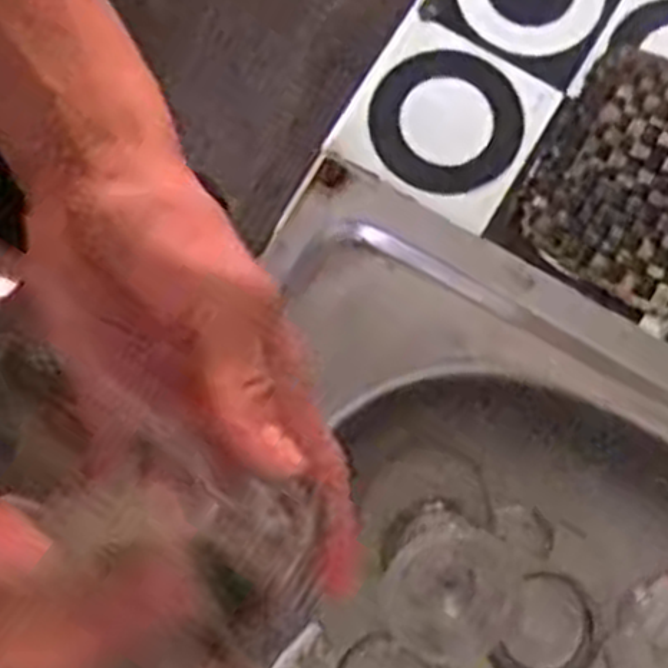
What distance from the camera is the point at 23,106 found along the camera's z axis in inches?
14.60

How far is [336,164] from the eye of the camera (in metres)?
0.611

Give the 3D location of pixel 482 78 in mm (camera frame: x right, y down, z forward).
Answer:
(84, -145, 627)

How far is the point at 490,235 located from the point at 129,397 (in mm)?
329

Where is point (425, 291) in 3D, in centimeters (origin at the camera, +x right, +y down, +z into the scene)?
(5.0, -2.3, 60.4)

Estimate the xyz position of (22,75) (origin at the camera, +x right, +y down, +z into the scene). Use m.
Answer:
(-0.099, -0.083, 0.370)

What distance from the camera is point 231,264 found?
0.336m

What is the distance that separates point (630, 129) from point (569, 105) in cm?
3.6

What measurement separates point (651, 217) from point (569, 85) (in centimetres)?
8.9

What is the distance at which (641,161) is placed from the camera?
60.6 cm

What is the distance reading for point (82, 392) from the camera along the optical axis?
31.5cm

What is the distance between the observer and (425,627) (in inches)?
21.84

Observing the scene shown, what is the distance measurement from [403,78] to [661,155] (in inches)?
5.98

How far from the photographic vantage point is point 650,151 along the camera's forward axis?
60.6cm

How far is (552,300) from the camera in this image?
23.21 inches

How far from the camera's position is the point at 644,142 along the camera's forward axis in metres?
0.607

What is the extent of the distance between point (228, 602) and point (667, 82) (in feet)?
1.438
